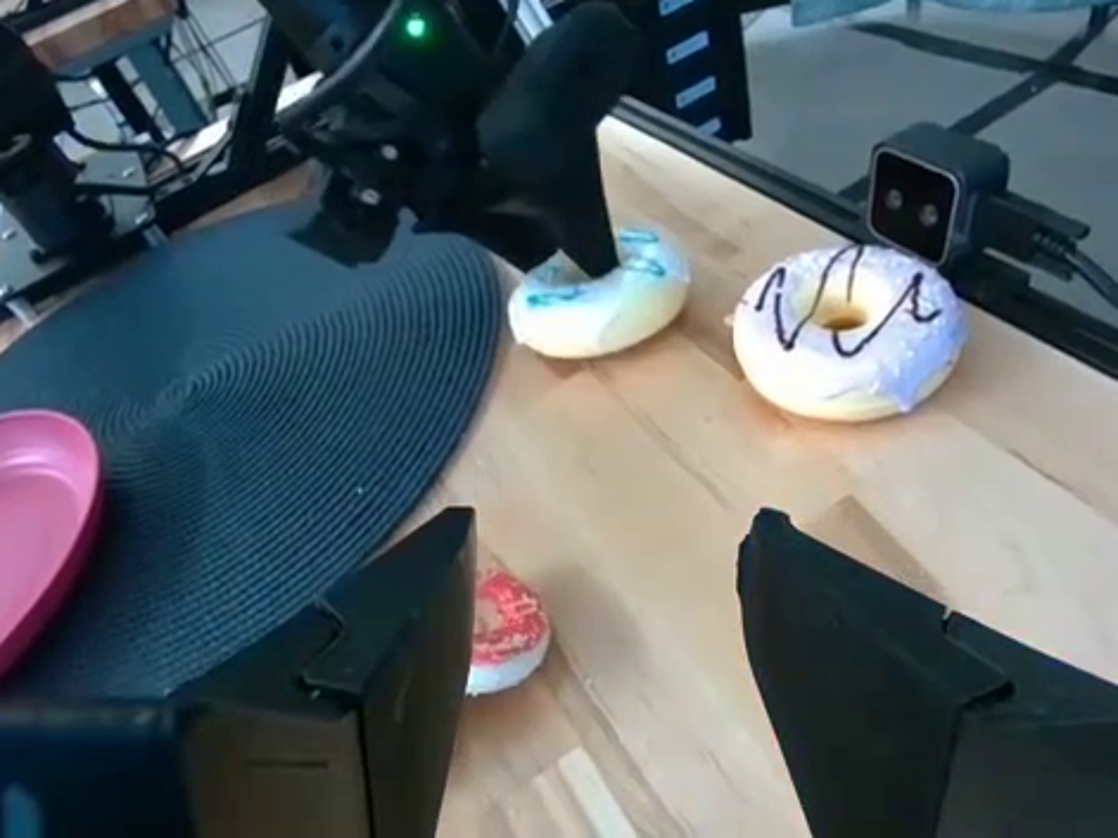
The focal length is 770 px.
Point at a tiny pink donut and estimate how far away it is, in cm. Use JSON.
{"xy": [502, 630], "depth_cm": 25.1}
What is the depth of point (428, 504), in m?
0.327
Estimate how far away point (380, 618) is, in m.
0.072
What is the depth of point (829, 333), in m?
0.288
